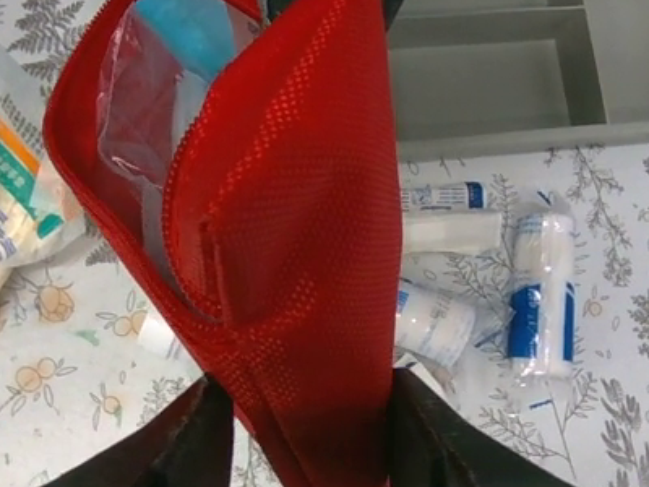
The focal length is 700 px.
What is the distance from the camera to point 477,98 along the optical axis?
404 mm

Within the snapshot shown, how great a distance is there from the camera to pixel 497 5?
1.372 feet

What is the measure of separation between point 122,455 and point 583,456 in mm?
333

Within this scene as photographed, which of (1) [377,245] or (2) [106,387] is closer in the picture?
(1) [377,245]

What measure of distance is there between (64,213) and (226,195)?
250mm

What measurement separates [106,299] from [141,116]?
0.182 metres

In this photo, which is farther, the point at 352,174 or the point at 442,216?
the point at 442,216

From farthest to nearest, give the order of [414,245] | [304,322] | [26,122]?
1. [414,245]
2. [26,122]
3. [304,322]

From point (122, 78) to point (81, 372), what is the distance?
19.5 centimetres

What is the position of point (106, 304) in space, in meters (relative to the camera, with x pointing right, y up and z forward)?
(-0.110, -0.031, 0.350)

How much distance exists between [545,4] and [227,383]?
380mm

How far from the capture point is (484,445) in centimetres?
9.9

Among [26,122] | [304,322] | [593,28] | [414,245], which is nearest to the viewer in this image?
[304,322]

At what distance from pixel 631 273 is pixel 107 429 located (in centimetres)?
29.6

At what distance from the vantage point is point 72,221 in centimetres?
32.1

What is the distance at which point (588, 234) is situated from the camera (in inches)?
15.68

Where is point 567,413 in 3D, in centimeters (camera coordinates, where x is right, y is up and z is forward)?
(13.1, -9.2, 37.5)

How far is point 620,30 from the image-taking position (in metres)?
0.428

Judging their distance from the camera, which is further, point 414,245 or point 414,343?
point 414,245

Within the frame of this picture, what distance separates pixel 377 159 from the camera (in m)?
0.117

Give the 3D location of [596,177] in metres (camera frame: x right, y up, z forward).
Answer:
(0.155, 0.037, 0.407)

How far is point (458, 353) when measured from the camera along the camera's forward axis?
0.344 m

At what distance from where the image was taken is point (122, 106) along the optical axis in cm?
19.1
